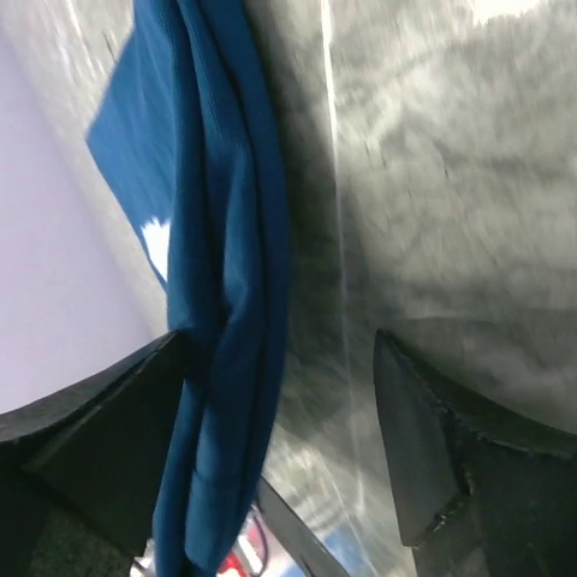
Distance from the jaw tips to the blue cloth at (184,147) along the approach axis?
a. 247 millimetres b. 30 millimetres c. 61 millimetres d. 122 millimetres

b.

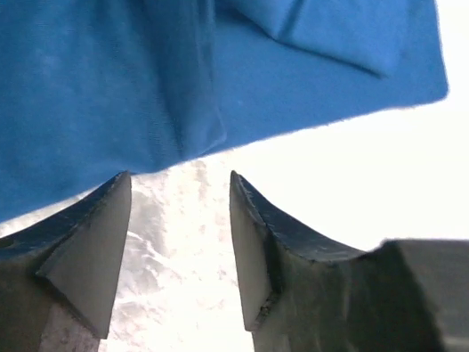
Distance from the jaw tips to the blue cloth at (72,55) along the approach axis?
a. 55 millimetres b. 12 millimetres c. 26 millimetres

a.

